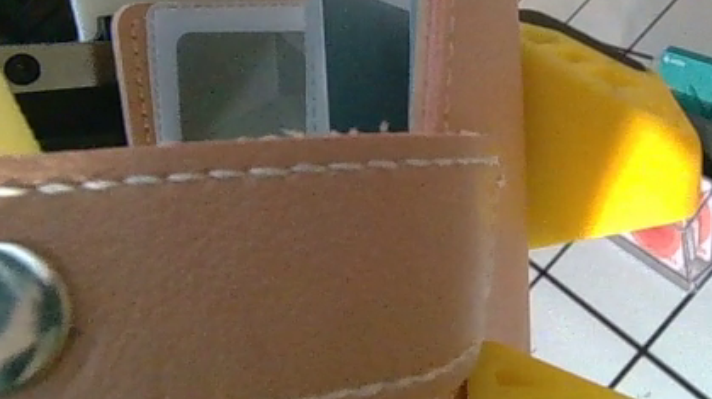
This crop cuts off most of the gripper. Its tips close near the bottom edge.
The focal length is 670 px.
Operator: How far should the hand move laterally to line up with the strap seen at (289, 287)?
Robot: left by 13 millimeters
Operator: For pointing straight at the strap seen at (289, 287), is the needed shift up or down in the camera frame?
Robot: up
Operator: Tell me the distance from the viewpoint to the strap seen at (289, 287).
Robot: 53 millimeters
